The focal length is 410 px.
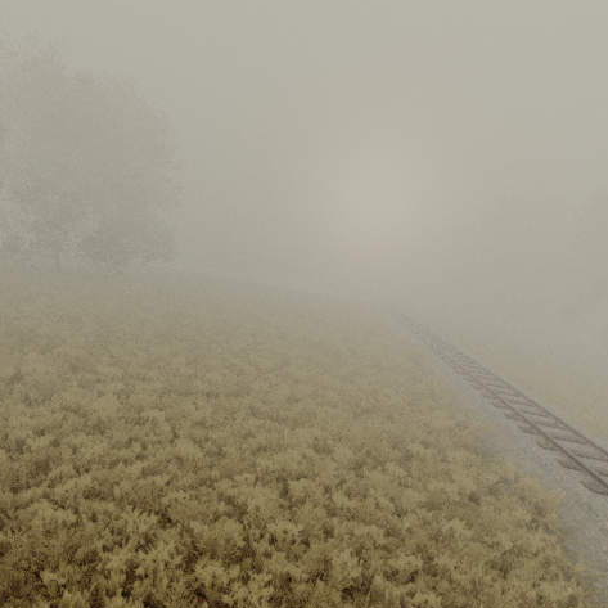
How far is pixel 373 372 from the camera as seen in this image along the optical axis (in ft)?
61.0

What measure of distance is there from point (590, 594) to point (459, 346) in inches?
1029

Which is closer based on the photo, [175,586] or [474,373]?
[175,586]

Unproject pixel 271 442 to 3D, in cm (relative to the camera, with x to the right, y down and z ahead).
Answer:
(-82, 351, 995)

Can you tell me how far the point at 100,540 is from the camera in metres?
5.87

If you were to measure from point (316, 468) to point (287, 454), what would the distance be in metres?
0.79

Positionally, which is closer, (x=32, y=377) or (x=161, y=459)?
(x=161, y=459)

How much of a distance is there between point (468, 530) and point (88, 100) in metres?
33.1

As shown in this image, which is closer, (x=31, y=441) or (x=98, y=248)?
(x=31, y=441)

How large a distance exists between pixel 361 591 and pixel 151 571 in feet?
10.9

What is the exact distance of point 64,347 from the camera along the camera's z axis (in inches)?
526

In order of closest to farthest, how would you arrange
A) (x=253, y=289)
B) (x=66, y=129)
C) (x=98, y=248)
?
(x=66, y=129), (x=98, y=248), (x=253, y=289)

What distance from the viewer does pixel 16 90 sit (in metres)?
29.1

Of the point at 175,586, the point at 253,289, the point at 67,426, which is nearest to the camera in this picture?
the point at 175,586

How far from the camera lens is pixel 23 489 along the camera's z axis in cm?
689

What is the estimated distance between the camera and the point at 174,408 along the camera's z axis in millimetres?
10751

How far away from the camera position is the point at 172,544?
5.56 meters
